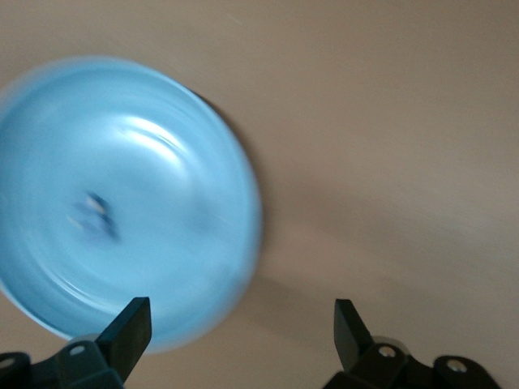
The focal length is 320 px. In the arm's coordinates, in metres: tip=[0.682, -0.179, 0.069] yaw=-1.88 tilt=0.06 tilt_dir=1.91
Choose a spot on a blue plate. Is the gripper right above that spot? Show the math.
Blue plate: pixel (130, 198)
Spot straight below the gripper: (252, 269)
Gap right in the picture: about -0.088 m
Gap up in the picture: about 0.055 m
Picture right, in the arm's axes = (cos(yaw), sin(yaw)) = (cos(-1.88), sin(-1.88)) = (-0.304, -0.953)
Picture up, in the arm's axes = (-sin(yaw), cos(yaw)) = (0.953, -0.304)
Move = gap right * picture right + gap up * picture up = -0.088 * (-0.304, -0.953) + 0.055 * (0.953, -0.304) = (0.079, 0.067) m
Target = tip + move = (0.682, -0.179) + (0.079, 0.067) = (0.761, -0.112) m
Length of the move = sqrt(0.079^2 + 0.067^2) = 0.104 m
Lined up (within 0.02 m)? 0.104 >= 0.02, so no
